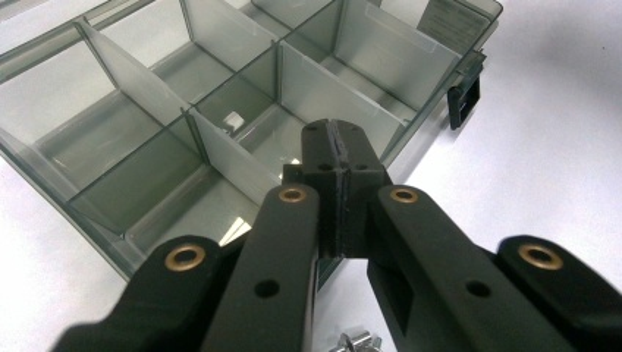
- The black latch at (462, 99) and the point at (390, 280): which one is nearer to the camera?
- The point at (390, 280).
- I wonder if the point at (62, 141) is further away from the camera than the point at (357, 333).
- Yes.
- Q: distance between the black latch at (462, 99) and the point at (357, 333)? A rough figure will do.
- 121 millimeters.
